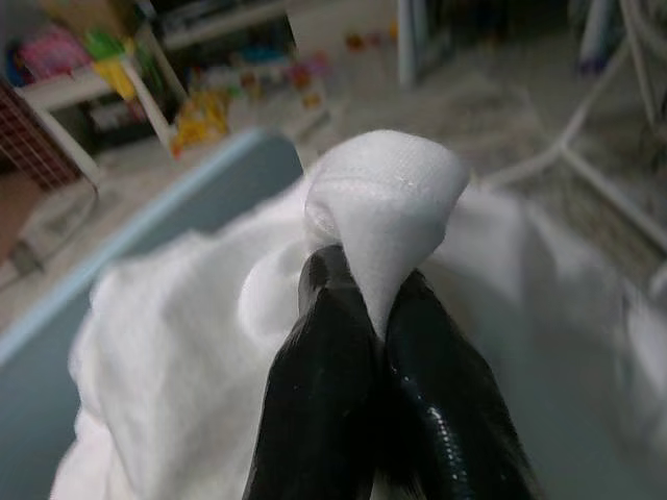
Q1. Where along the depth axis is point (224, 406), counting from the camera?
A1. Estimated at 8.6 cm.

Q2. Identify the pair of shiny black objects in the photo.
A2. They are the fingers of a gripper.

Q3. What's the depth to point (149, 214)?
A3. That's 32.7 cm.

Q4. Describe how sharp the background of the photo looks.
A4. Blurry and out of focus

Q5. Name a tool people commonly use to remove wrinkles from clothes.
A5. An iron

Q6. Say the depth of the white garment at (388, 198).
A6. Depth: 7.0 cm.

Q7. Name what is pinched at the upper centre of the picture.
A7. White fabric

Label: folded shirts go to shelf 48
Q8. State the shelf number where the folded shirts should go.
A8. Shelf 48

Q9. I need to know which is nearer the camera, point (297, 398) or point (18, 383).
A9. It's point (297, 398).

